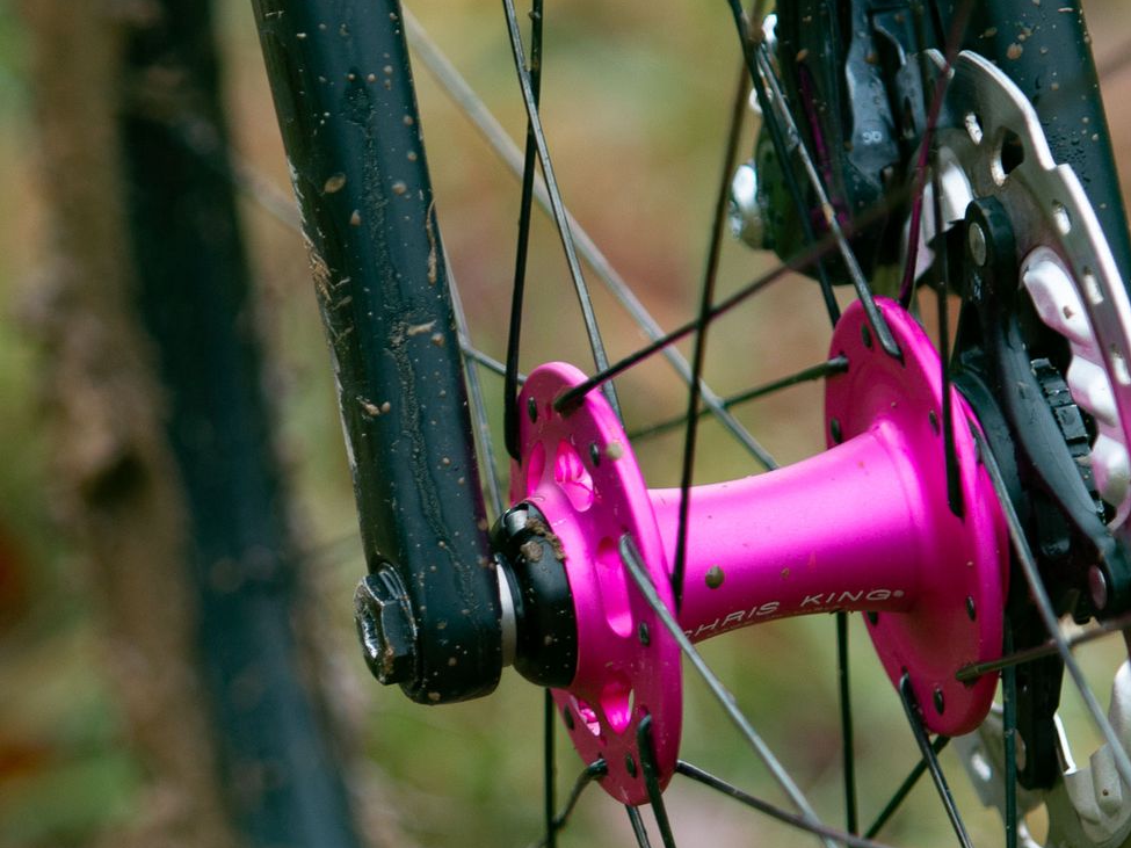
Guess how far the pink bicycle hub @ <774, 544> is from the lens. approximately 41.4 centimeters
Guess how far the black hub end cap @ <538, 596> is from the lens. approximately 41.8 centimeters
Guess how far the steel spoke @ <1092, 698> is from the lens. approximately 37.8 centimeters
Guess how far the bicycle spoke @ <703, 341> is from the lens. approximately 38.1 centimeters
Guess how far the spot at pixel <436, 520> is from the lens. approximately 42.7 centimeters
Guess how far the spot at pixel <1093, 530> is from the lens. approximately 38.7 centimeters
